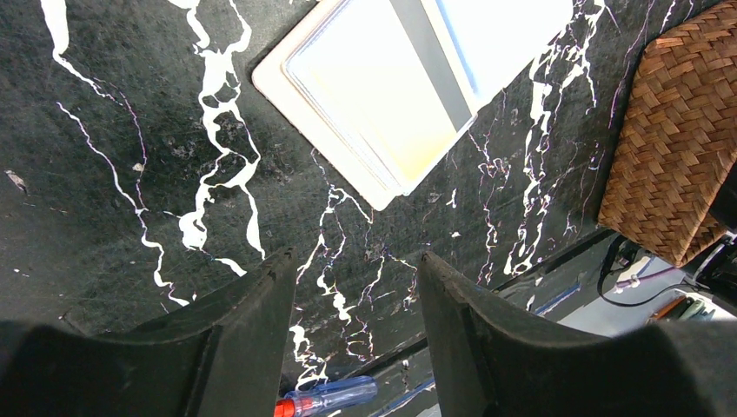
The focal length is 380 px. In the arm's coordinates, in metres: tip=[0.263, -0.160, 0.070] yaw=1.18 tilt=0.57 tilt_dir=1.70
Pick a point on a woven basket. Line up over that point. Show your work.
Woven basket: at (676, 148)
Where the gripper would land: (302, 192)
Gap right in the picture ≈ 0.276 m
Gap up in the picture ≈ -0.017 m, ignoring height (the point only appears above the landing spot because of the viewpoint)
Picture right, in the arm's axes = (cos(yaw), sin(yaw)) = (cos(1.18), sin(1.18)) = (0.381, 0.925)
Picture up, in the arm's axes = (-sin(yaw), cos(yaw)) = (-0.925, 0.381)
Move = gap right * picture right + gap up * picture up = 0.276 * (0.381, 0.925) + (-0.017) * (-0.925, 0.381) = (0.121, 0.249) m
Goal = tip + move = (0.263, -0.160) + (0.121, 0.249) = (0.384, 0.089) m
Distance to move = sqrt(0.121^2 + 0.249^2) = 0.277 m
Lined up already (within 0.02 m)? 0.277 >= 0.02, so no
